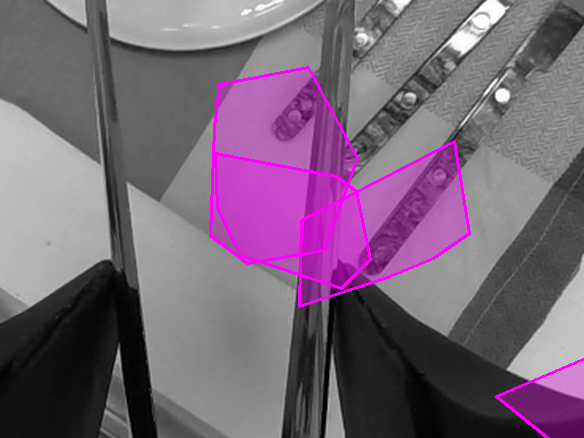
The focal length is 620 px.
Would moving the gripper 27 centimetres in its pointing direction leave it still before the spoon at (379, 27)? no
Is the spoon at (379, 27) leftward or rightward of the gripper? right
